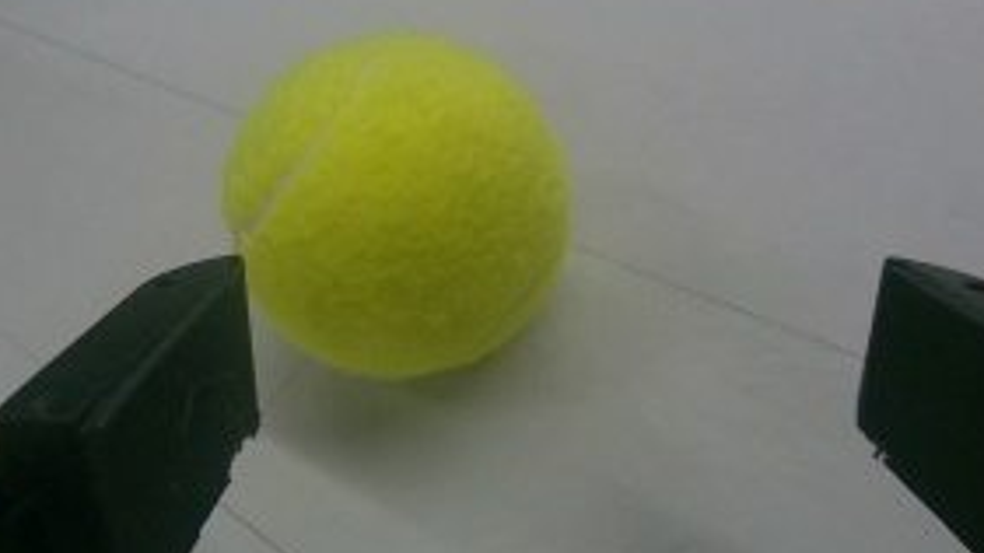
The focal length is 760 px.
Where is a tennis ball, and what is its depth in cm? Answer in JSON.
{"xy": [397, 180], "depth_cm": 12.4}
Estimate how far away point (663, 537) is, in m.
0.136
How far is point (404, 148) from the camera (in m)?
0.125
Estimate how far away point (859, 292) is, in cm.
16.6
